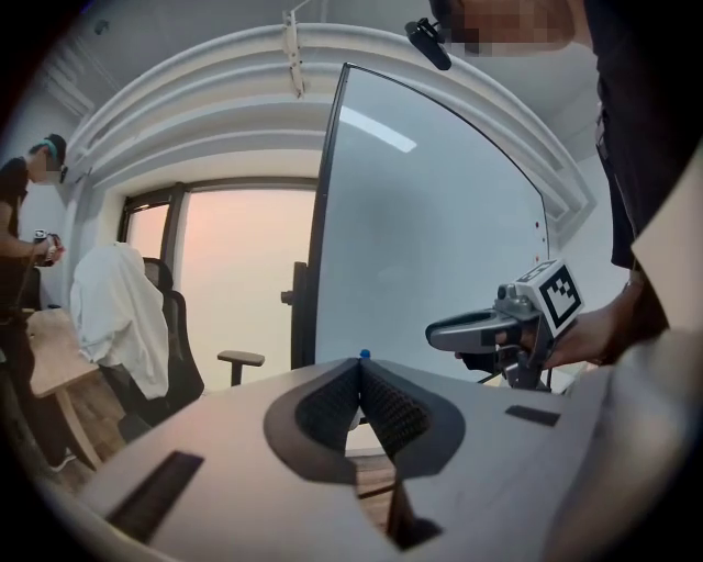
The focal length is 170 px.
### Find the distance between the spot at pixel (354, 322) and the camera. [centimetres] No need to be exact. Digits only.
28

### What's the distance to the spot at pixel (433, 366) from the camera position in centimetres? No need to be exact. Digits only.
34

### I wonder if the spot at pixel (483, 274) is further away from the camera than the spot at pixel (264, 348). Answer yes or no.
no

### What's the depth of the spot at pixel (322, 141) in this frame in centimetres? No need to be exact. Digits only.
73

### If I'm looking through this camera, how far away is the spot at pixel (257, 248) in centimetres? No need to be exact. Digits only.
98

### Is the spot at pixel (313, 190) more than 200 cm from where the picture was taken? Answer yes or no.
no

